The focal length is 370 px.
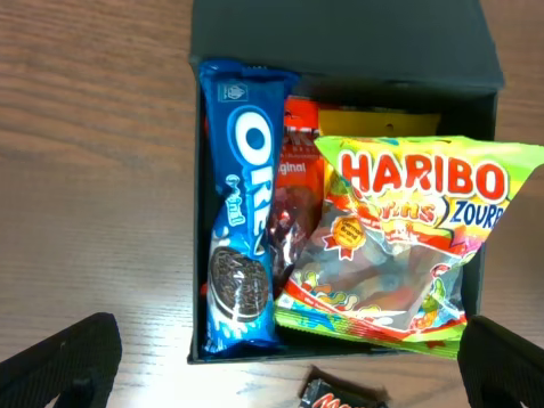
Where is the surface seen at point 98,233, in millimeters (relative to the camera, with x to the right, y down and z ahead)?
(-134, 23, 291)

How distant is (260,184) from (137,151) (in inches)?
4.94

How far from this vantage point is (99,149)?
28.5cm

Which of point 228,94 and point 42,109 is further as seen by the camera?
point 42,109

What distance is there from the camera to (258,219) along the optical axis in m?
0.217

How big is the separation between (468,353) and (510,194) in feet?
0.495

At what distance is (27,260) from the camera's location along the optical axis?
28.7cm

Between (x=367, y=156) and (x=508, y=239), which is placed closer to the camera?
(x=367, y=156)

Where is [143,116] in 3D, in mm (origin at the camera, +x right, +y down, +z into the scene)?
(-98, -67, 286)

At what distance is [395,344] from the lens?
24.1 cm

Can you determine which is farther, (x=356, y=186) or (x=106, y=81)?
(x=106, y=81)

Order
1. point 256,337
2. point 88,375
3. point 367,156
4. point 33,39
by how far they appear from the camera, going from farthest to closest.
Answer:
1. point 33,39
2. point 256,337
3. point 367,156
4. point 88,375

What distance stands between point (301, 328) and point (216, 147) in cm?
13.2

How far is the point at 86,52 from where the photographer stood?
27.7 centimetres

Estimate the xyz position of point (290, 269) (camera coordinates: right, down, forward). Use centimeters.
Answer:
(1.2, 4.4, 24.7)

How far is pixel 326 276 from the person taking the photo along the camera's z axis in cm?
23.4

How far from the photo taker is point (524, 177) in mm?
204

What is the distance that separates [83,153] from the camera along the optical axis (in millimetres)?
284

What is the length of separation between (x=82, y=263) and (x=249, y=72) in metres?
0.198

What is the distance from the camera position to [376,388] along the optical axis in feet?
1.087

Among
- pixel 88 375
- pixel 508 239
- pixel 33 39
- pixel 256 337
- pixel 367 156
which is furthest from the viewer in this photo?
pixel 508 239

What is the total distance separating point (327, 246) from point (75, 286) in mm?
201

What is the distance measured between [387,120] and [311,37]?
89 mm
